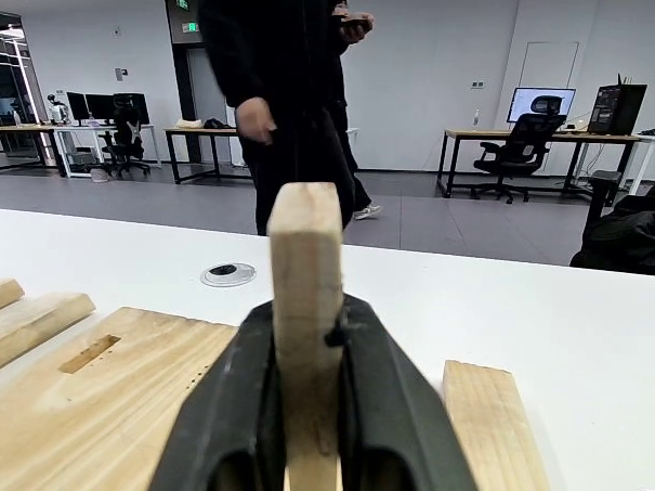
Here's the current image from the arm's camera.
how far away is the spot at pixel (x=326, y=399) from the camera in this shot
(1) 0.292 m
(2) 0.140 m
(3) 0.032 m
(4) 0.067 m

4

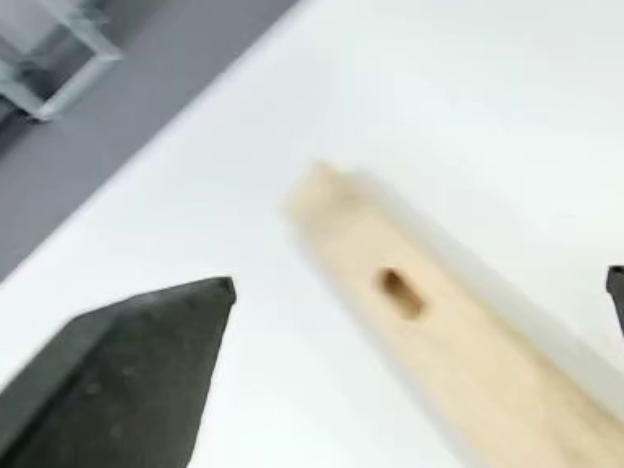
how far away is the spot at pixel (x=446, y=334) from the camera in this shot
(1) 0.203 m
(2) 0.129 m
(3) 0.321 m

1

